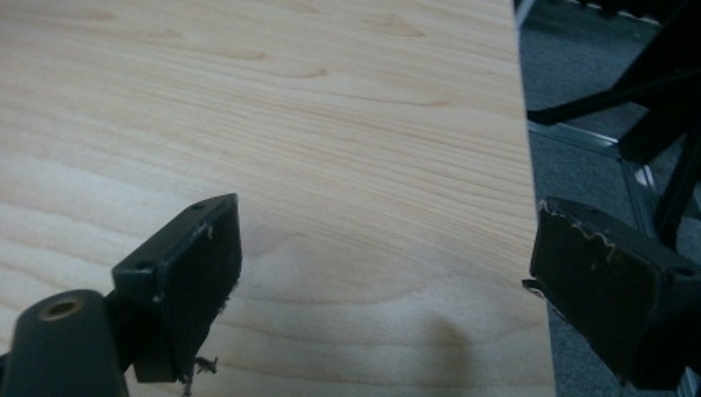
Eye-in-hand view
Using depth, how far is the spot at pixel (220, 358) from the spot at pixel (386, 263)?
6.0 cm
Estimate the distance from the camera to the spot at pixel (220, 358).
10.2 cm
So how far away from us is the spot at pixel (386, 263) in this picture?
12.8 cm
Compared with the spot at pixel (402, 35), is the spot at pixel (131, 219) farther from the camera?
no
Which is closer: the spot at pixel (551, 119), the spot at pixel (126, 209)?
the spot at pixel (126, 209)
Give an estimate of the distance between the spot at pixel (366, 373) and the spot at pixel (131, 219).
9.3 cm
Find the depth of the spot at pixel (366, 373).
10.6 cm
